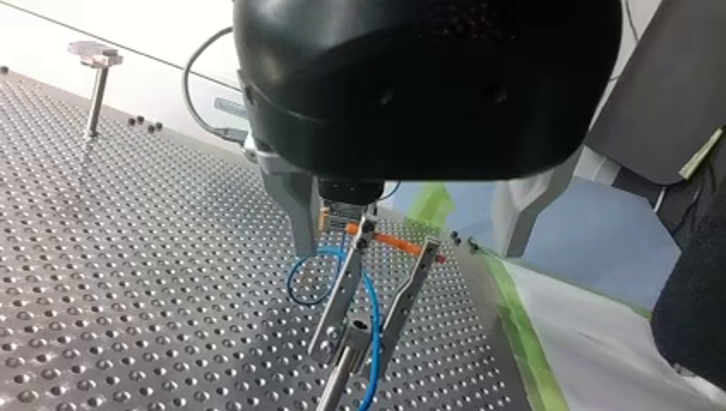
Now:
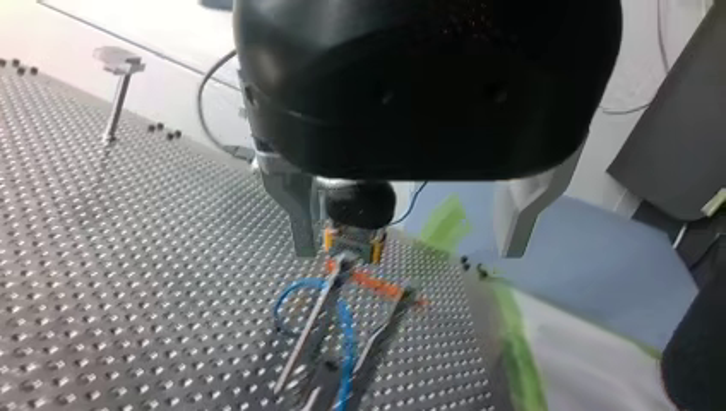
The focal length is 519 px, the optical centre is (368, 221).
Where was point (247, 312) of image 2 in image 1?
[252, 294]
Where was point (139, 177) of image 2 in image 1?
[126, 170]
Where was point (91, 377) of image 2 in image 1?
[108, 363]
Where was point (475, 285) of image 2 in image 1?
[467, 258]
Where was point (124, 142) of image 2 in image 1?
[106, 137]
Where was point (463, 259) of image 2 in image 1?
[453, 234]
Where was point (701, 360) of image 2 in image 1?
[689, 315]
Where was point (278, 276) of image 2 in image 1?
[277, 259]
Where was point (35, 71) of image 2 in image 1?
[5, 70]
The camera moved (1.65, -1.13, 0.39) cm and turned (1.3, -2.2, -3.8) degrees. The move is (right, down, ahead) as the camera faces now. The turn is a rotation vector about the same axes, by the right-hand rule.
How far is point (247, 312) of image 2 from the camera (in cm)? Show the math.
In image 1: (252, 294)
Lens distortion: small
Without the rotation = (252, 294) rotated by (-1.3, 2.2, 3.8) degrees = (267, 298)
Disparity in x = 267 - 247 = 20 px
Pixels from centre = 267 - 368 = -101 px
Depth = (focal length * move right - pixels from centre * move ahead) / disparity = (519 * 1.65 - (-101) * 0.39) / 20 = (856.35 - (-39.39)) / 20 = 895.74 / 20 = 44.8 cm
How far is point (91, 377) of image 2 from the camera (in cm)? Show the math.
In image 1: (108, 363)
Lens distortion: small
Without the rotation = (108, 363) rotated by (-1.3, 2.2, 3.8) degrees = (122, 356)
Disparity in x = 122 - 91 = 31 px
Pixels from centre = 122 - 368 = -246 px
Depth = (focal length * move right - pixels from centre * move ahead) / disparity = (519 * 1.65 - (-246) * 0.39) / 31 = (856.35 - (-95.94)) / 31 = 952.29 / 31 = 30.7 cm
